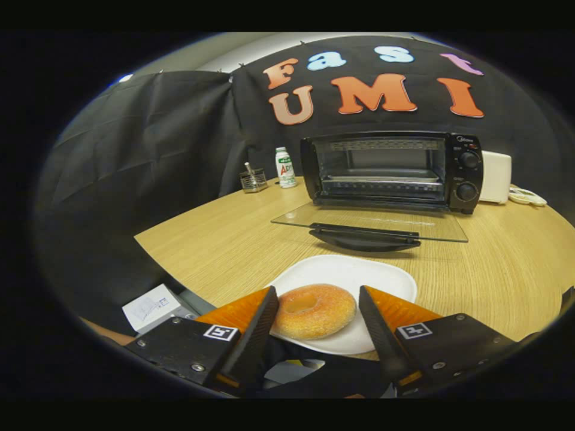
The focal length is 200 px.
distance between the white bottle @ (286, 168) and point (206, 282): 56.3 centimeters
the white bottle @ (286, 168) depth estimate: 72.1 centimeters
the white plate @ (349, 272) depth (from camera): 21.3 centimeters
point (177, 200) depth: 100.1 centimeters
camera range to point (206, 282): 27.5 centimeters
